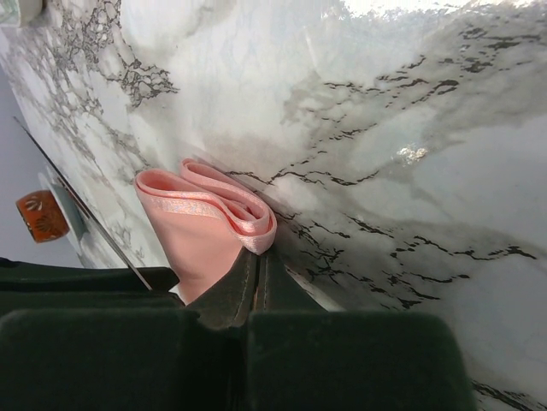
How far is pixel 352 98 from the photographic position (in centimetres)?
9.4

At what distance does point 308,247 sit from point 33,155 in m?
0.694

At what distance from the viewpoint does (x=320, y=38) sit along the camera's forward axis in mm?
94

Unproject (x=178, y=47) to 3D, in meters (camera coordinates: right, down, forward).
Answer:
(-0.043, -0.070, 0.146)

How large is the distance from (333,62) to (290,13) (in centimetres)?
2.1

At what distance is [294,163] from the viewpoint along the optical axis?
0.397 ft

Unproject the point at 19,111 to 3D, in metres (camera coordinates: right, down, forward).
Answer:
(-0.456, -0.169, 0.589)

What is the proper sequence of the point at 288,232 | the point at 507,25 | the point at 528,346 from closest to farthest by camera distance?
1. the point at 507,25
2. the point at 528,346
3. the point at 288,232

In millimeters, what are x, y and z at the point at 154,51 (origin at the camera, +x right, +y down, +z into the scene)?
(-59, -76, 162)

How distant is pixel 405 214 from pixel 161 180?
0.364 ft

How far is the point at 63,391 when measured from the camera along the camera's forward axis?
3.0 cm

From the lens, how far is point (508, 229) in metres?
0.077

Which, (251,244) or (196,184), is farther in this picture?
(196,184)

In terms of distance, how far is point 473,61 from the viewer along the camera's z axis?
0.227 ft

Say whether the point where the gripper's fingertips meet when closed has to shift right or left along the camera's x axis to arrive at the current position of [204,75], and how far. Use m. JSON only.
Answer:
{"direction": "left", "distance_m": 0.024}

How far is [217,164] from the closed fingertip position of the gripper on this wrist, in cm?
4.7

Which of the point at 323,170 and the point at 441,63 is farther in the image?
the point at 323,170

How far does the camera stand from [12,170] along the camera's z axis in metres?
0.616

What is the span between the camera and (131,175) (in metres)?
0.261

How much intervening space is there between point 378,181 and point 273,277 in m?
0.042

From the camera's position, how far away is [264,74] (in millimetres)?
115

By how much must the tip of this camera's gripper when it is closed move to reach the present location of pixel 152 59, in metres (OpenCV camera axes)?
(-0.055, -0.093, 0.017)

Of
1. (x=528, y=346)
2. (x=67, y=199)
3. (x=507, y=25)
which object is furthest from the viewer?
(x=67, y=199)

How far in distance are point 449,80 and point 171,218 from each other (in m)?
0.121

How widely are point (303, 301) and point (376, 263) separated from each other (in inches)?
1.49

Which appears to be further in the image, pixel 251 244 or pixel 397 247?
pixel 251 244

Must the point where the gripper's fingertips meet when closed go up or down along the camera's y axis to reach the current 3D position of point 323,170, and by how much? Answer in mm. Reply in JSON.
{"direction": "up", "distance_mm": 32}
